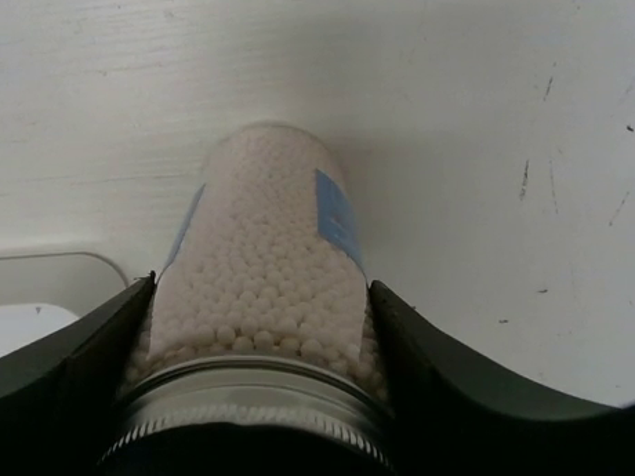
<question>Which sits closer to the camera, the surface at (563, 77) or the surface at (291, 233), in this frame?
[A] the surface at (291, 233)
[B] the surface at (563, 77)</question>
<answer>[A] the surface at (291, 233)</answer>
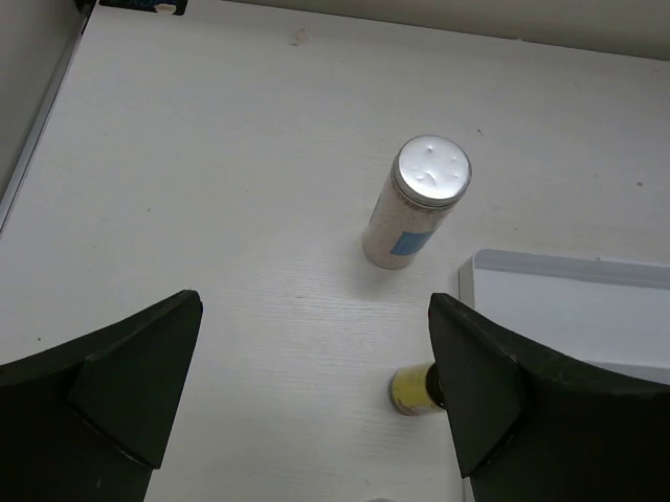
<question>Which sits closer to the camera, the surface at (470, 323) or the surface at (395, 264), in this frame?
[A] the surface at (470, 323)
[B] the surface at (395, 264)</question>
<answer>[A] the surface at (470, 323)</answer>
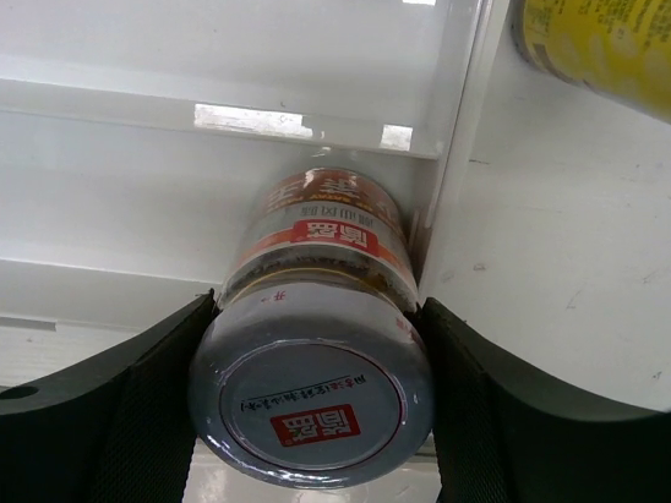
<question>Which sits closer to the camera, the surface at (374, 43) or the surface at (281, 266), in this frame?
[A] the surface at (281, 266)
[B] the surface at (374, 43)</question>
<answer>[A] the surface at (281, 266)</answer>
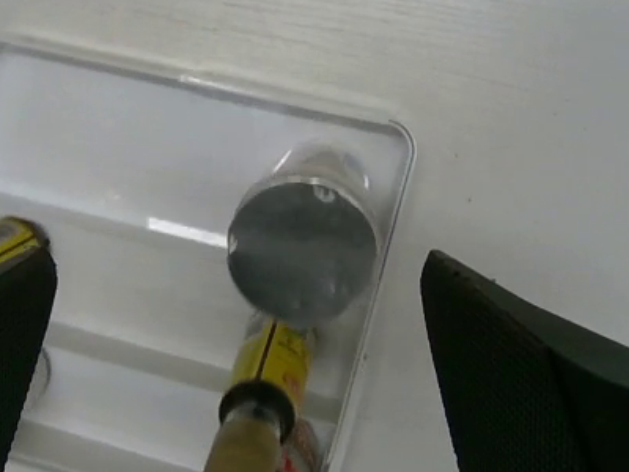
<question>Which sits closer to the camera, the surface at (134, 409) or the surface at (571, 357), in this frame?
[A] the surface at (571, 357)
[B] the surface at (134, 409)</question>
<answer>[A] the surface at (571, 357)</answer>
